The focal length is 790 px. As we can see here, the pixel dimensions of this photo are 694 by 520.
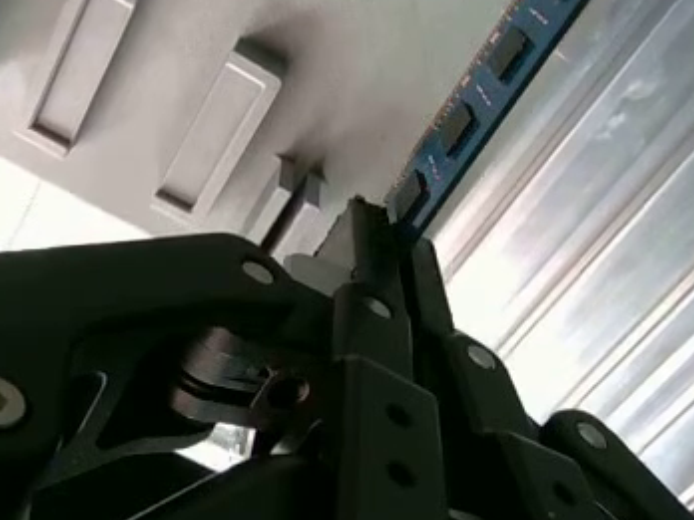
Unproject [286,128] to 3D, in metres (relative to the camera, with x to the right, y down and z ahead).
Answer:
(-0.020, -0.042, 0.259)

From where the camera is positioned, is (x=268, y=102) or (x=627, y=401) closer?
(x=268, y=102)

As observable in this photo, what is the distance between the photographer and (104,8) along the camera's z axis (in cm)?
23.1

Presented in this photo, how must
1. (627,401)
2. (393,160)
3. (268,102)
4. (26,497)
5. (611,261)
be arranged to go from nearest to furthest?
(26,497) → (268,102) → (393,160) → (611,261) → (627,401)

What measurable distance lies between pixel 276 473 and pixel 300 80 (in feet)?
0.606

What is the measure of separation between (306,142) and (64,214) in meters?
0.091

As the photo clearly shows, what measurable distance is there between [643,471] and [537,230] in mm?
172

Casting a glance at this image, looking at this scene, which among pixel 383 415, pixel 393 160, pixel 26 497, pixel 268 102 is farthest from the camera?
pixel 393 160

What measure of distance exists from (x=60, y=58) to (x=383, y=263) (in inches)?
5.67

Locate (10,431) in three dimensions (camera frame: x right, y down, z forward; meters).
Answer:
(-0.031, 0.016, 0.072)

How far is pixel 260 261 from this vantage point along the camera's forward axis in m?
0.121

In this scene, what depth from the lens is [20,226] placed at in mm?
281

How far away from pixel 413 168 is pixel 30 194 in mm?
163

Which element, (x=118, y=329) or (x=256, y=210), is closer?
(x=118, y=329)

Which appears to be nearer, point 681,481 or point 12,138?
point 12,138

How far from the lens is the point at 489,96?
0.157 metres

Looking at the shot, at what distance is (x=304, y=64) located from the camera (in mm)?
250

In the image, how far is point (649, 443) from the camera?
0.330m

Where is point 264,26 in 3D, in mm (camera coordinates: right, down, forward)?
(-25, -70, 244)

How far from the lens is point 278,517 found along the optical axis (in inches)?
3.14

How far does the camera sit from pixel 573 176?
0.275 meters

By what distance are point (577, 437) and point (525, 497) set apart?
3.2 cm

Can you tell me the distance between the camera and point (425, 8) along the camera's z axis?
0.798ft
